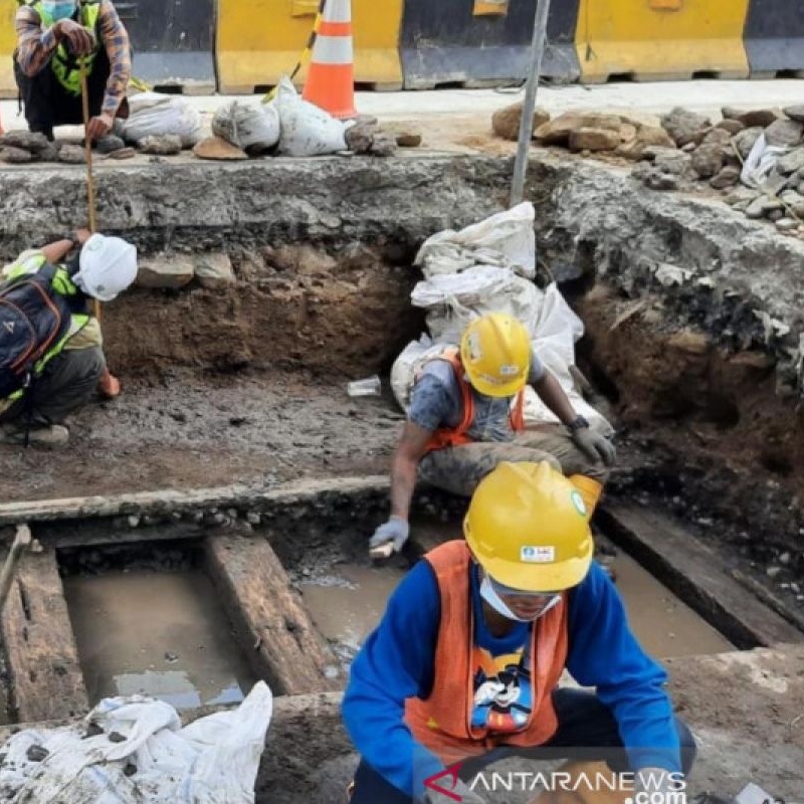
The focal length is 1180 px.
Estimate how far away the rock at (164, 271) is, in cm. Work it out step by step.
Opposite edges: (138, 270), (194, 272)
Actual span ≈ 27.8 cm
Apparent span = √((194 − 138)² + (272 − 270)²) = 56 px
Distance = focal length × actual span ÷ apparent span = 1180 × 27.8 ÷ 56 = 585.8 cm
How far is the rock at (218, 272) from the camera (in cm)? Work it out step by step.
Opposite edges: (194, 270), (233, 270)
Actual span ≈ 19.9 cm
Apparent span = 233 − 194 = 39 px
Distance = focal length × actual span ÷ apparent span = 1180 × 19.9 ÷ 39 = 602.1 cm
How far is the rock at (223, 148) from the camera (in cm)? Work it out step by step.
Opposite edges: (192, 151), (247, 154)
Actual span ≈ 28.7 cm
Apparent span = √((247 − 192)² + (154 − 151)²) = 55 px
Distance = focal length × actual span ÷ apparent span = 1180 × 28.7 ÷ 55 = 615.7 cm
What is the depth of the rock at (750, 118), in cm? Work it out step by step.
Opposite edges: (721, 115), (778, 117)
Actual span ≈ 30.7 cm
Apparent span = √((778 − 721)² + (117 − 115)²) = 57 px
Distance = focal length × actual span ÷ apparent span = 1180 × 30.7 ÷ 57 = 635.5 cm
